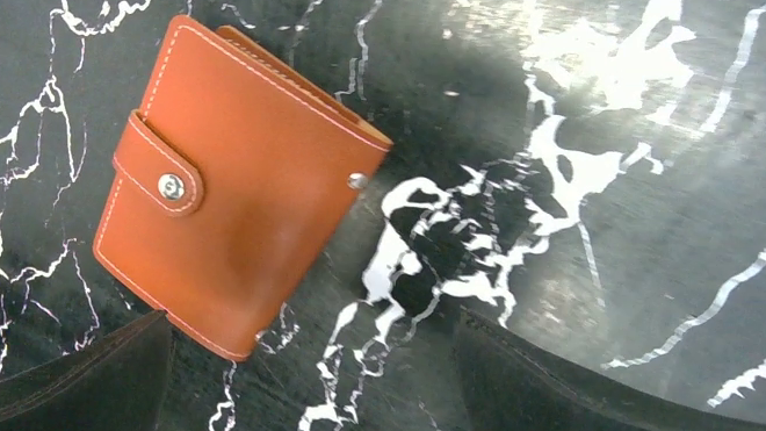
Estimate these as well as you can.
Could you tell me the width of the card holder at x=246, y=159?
8.2 centimetres

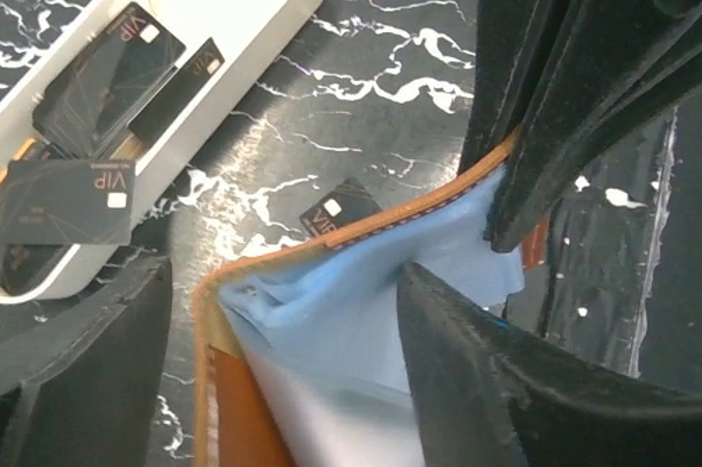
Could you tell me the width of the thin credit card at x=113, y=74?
5.4 centimetres

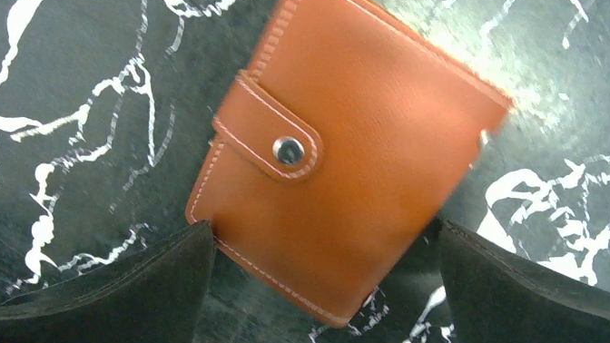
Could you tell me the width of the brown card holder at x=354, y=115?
8.0 centimetres

